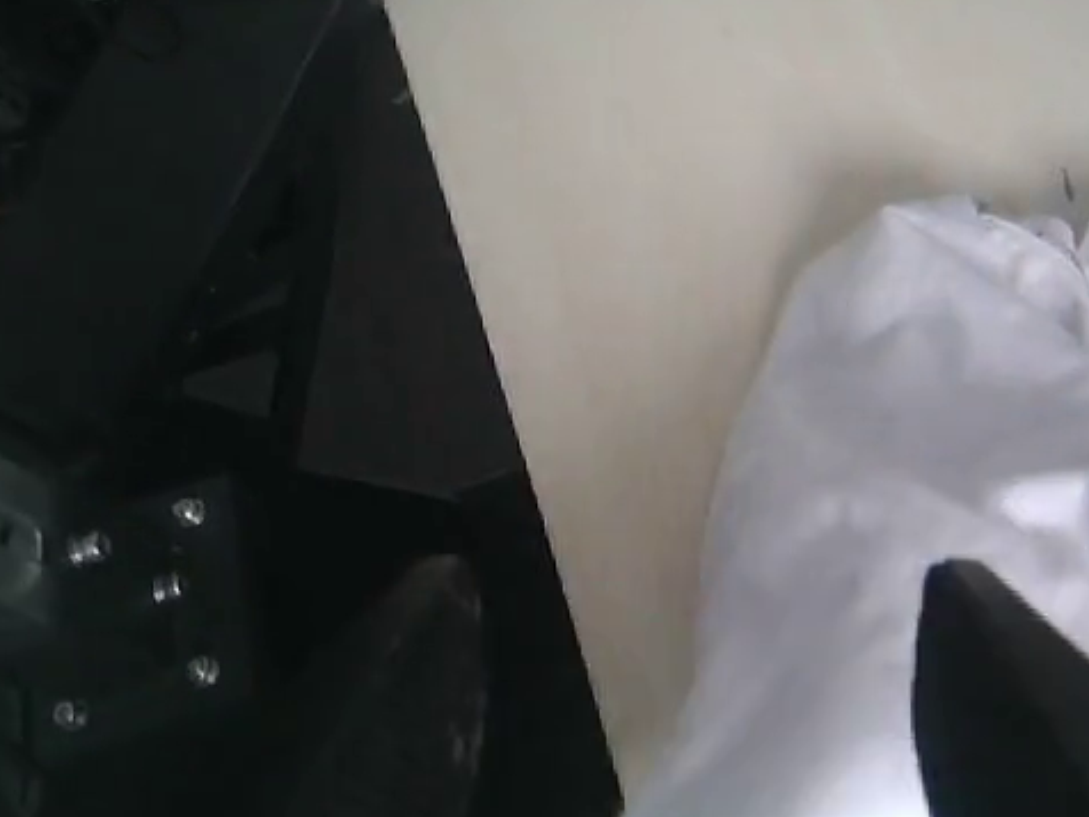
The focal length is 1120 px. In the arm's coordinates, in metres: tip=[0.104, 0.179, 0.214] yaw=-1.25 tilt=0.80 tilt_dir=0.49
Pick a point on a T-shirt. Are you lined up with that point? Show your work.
T-shirt: at (952, 394)
Spot straight below the gripper: (787, 741)
Error right in the picture ≈ 0.047 m
Error up in the picture ≈ 0.099 m
Picture right, in the arm's axes = (cos(yaw), sin(yaw)) = (cos(-1.25), sin(-1.25)) = (0.315, -0.949)
Picture up, in the arm's axes = (-sin(yaw), cos(yaw)) = (0.949, 0.315)
Move = error right × picture right + error up × picture up = 0.047 × (0.315, -0.949) + 0.099 × (0.949, 0.315) = (0.109, -0.013) m
Goal = tip + move = (0.104, 0.179) + (0.109, -0.013) = (0.213, 0.166) m
Length of the move = √(0.109² + (-0.013)²) = 0.110 m
Lined up (within 0.02 m)? 0.110 ≥ 0.02, so no
